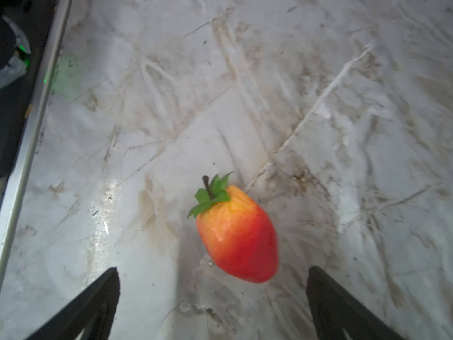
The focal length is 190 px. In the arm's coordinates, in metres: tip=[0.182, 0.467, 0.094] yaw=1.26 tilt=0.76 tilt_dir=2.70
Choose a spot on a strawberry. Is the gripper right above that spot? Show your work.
Strawberry: pixel (236, 229)
Spot straight below the gripper: (201, 256)
Error right in the image ≈ 0.019 m
Error up in the image ≈ 0.021 m
Image right, in the arm's axes = (cos(yaw), sin(yaw)) = (cos(1.26), sin(1.26)) = (0.306, 0.952)
Image up, in the arm's axes = (-sin(yaw), cos(yaw)) = (-0.952, 0.306)
Move = error right * image right + error up * image up = 0.019 * (0.306, 0.952) + 0.021 * (-0.952, 0.306) = (-0.014, 0.025) m
New position = tip + move = (0.182, 0.467) + (-0.014, 0.025) = (0.168, 0.492) m
Distance to move = sqrt((-0.014)^2 + 0.025^2) = 0.029 m
Lined up (within 0.02 m)? 0.029 >= 0.02, so no
